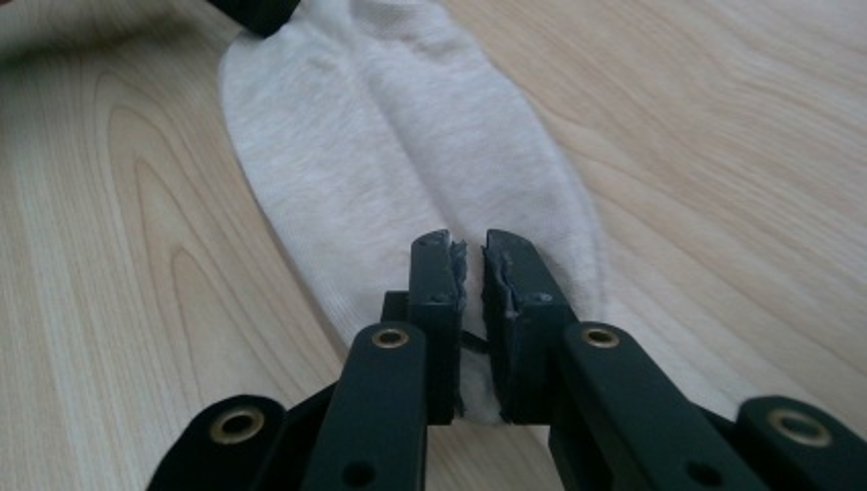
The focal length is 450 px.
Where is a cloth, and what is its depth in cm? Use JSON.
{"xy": [395, 148], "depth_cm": 13.7}
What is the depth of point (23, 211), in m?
0.166
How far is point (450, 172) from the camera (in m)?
0.122
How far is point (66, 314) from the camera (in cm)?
14.1
